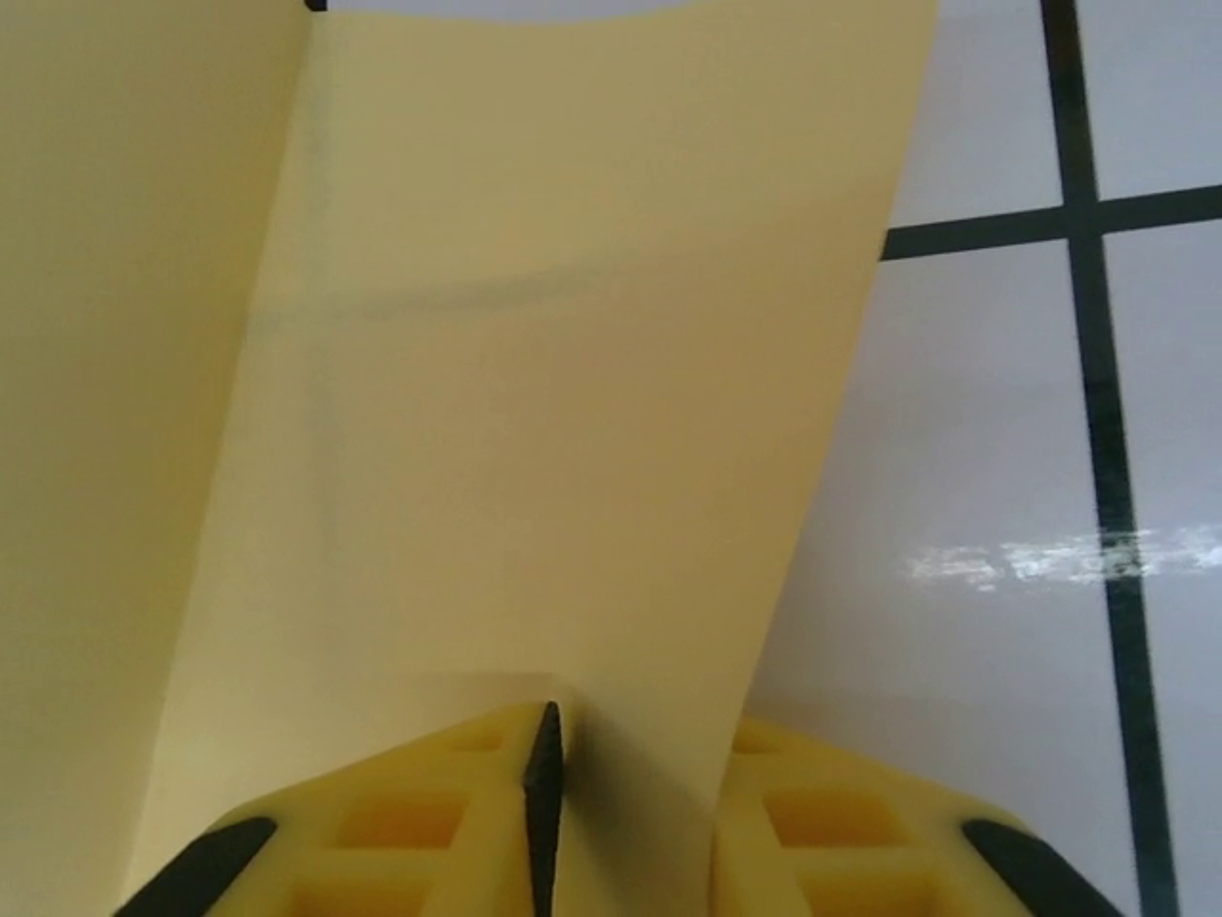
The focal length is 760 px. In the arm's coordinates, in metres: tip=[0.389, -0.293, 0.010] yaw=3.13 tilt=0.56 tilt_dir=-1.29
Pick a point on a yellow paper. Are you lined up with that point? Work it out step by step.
Yellow paper: pixel (569, 256)
Where the gripper would land: (618, 738)
Offset right in the picture ~ -0.007 m
Offset up in the picture ~ 0.062 m
Picture right, in the arm's axes = (cos(yaw), sin(yaw)) = (cos(3.13), sin(3.13)) = (-1.000, 0.012)
Picture up, in the arm's axes = (-sin(yaw), cos(yaw)) = (-0.012, -1.000)
Move = offset right * picture right + offset up * picture up = -0.007 * (-1.000, 0.012) + 0.062 * (-0.012, -1.000) = (0.006, -0.062) m
New position = tip + move = (0.389, -0.293) + (0.006, -0.062) = (0.395, -0.355) m
Distance to move = sqrt(0.006**2 + (-0.062)**2) = 0.062 m
Lined up (within 0.02 m)? 0.062 >= 0.02, so no
